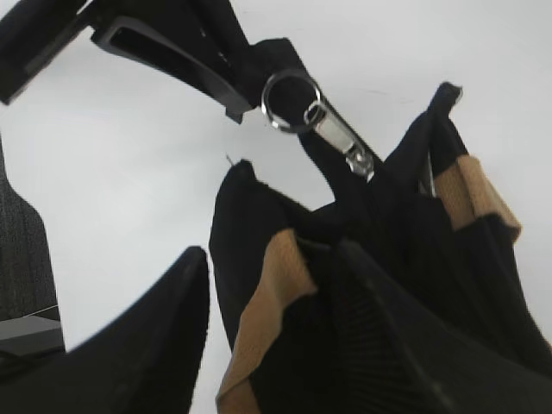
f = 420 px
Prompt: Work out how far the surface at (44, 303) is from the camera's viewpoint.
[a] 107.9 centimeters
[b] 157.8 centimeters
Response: [a] 107.9 centimeters

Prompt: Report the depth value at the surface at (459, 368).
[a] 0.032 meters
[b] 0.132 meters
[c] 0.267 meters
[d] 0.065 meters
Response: [d] 0.065 meters

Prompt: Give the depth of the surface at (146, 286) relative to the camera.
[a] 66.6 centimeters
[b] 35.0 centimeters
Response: [b] 35.0 centimeters

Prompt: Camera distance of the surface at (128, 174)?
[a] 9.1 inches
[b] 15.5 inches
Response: [b] 15.5 inches

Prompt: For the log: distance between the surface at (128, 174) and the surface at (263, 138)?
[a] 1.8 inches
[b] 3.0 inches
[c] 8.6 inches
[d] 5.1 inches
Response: [d] 5.1 inches

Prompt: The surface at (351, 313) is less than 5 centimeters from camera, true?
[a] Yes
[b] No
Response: [b] No

